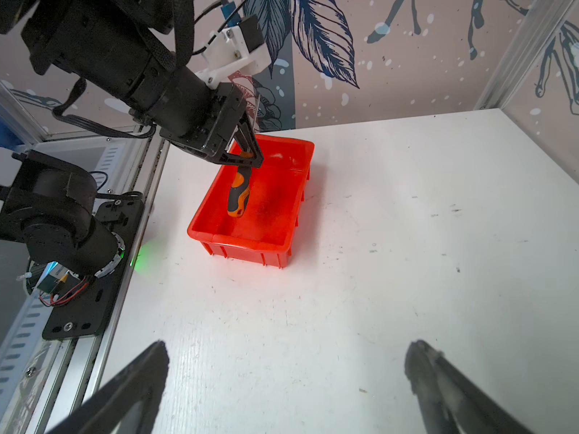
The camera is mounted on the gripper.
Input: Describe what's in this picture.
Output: A black robot arm reaches over a red bin holding an orange and black handled tool on a white table, with a leaf-patterned wall behind.
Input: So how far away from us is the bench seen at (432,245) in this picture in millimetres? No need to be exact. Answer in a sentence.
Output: The bench seen at (432,245) has a depth from the camera of 348 mm.
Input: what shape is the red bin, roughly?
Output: Rectangular with an open top
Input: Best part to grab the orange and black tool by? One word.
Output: Handle
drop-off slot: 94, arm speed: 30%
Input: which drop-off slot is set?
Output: The drop-off slot is 94.
